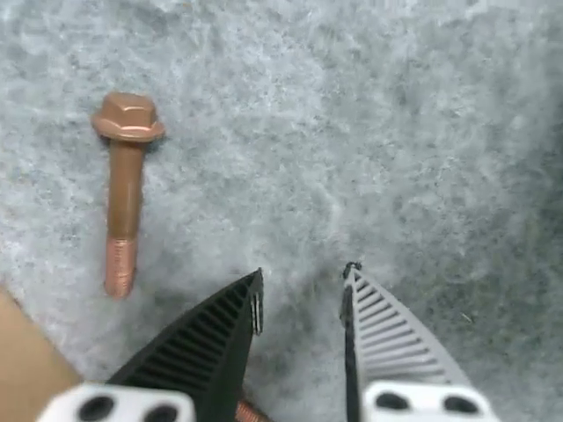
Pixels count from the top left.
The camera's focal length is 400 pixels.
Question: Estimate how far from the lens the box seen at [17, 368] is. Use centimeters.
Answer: about 14.3 cm

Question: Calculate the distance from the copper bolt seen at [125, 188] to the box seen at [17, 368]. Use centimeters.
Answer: about 8.0 cm

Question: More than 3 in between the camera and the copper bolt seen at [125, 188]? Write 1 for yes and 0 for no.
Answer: 1

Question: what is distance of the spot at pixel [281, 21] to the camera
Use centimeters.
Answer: about 11.6 cm

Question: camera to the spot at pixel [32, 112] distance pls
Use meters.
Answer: about 0.126 m

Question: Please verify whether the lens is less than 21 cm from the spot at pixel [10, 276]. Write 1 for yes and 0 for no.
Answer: 1

